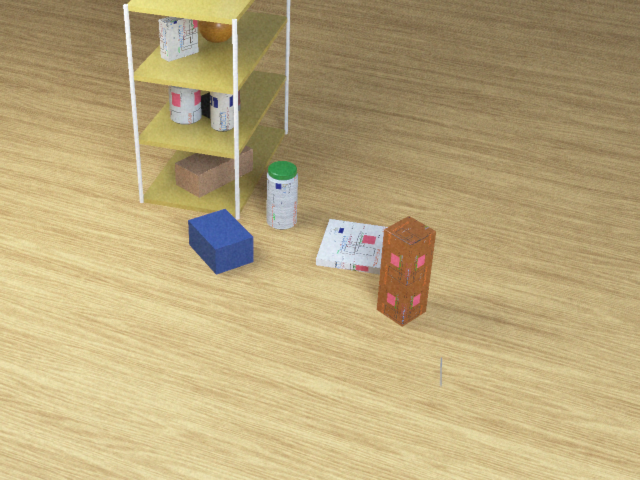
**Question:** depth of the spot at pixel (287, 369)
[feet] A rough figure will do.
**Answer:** 6

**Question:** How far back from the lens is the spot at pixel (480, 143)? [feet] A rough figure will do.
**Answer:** 8

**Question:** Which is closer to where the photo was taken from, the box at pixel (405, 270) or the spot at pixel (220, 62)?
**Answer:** box at pixel (405, 270)

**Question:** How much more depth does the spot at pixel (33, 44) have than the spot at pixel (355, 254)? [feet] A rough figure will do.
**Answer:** 3

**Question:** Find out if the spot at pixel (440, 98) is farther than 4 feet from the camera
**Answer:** Yes

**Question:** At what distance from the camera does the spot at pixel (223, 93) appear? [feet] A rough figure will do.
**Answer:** 7

